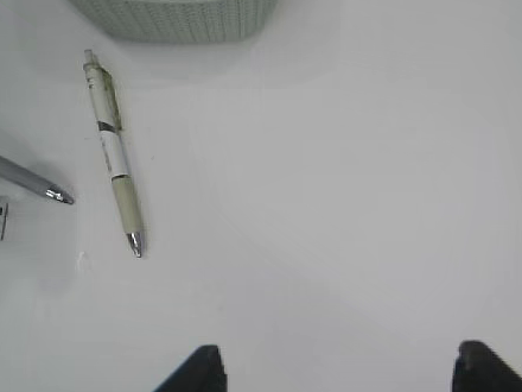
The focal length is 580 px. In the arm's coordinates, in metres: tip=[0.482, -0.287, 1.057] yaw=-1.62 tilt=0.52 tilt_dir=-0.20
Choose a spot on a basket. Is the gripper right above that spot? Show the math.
Basket: pixel (236, 10)
Spot straight below the gripper: (294, 308)
Offset right in the picture ≈ -0.038 m
Offset up in the picture ≈ 0.188 m
Picture right, in the arm's axes = (cos(yaw), sin(yaw)) = (cos(-1.62), sin(-1.62)) = (-0.049, -0.999)
Picture up, in the arm's axes = (-sin(yaw), cos(yaw)) = (0.999, -0.049)
Move = offset right × picture right + offset up × picture up = -0.038 × (-0.049, -0.999) + 0.188 × (0.999, -0.049) = (0.190, 0.029) m
Target = tip + move = (0.482, -0.287) + (0.190, 0.029) = (0.672, -0.258) m
Distance to move = √(0.190² + 0.029²) = 0.192 m
Lined up (within 0.02 m)? 0.192 ≥ 0.02, so no
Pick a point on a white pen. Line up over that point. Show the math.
White pen: pixel (99, 78)
Spot straight below the gripper: (294, 308)
Offset right in the picture ≈ -0.134 m
Offset up in the picture ≈ 0.158 m
Picture right, in the arm's axes = (cos(yaw), sin(yaw)) = (cos(-1.62), sin(-1.62)) = (-0.049, -0.999)
Picture up, in the arm's axes = (-sin(yaw), cos(yaw)) = (0.999, -0.049)
Move = offset right × picture right + offset up × picture up = -0.134 × (-0.049, -0.999) + 0.158 × (0.999, -0.049) = (0.164, 0.126) m
Target = tip + move = (0.482, -0.287) + (0.164, 0.126) = (0.646, -0.161) m
Distance to move = √(0.164² + 0.126²) = 0.207 m
Lined up before moving (within 0.02 m)? 0.207 ≥ 0.02, so no
